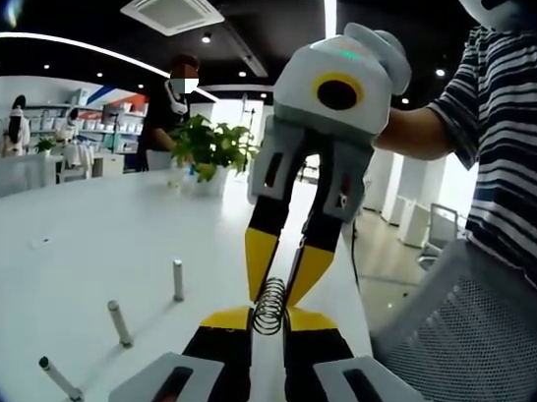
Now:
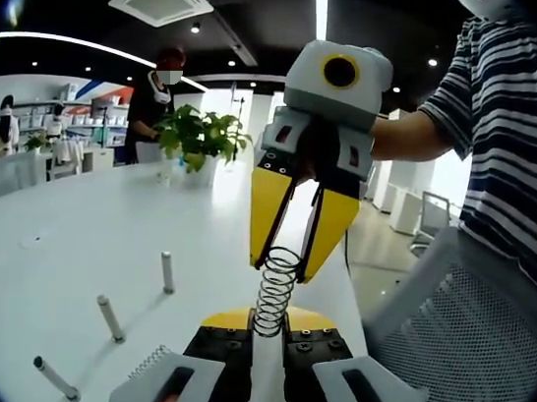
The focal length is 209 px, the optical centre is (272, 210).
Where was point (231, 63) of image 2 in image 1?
[242, 74]
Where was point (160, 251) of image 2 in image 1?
[172, 259]
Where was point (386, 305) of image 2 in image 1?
[393, 317]
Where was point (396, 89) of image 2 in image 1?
[405, 101]
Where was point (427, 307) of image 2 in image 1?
[434, 318]
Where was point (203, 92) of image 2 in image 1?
[213, 102]
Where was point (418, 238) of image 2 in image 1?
[426, 250]
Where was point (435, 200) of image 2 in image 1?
[443, 211]
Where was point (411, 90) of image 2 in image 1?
[419, 99]
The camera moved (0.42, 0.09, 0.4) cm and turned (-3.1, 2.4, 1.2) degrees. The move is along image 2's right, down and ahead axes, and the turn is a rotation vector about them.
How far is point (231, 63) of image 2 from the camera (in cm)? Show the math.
Match in image 1: (242, 74)
Lens distortion: too large to triangulate
Depth: about 406.6 cm
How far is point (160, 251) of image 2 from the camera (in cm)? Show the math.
Match in image 1: (172, 259)
Lens distortion: too large to triangulate
Depth: about 31.3 cm
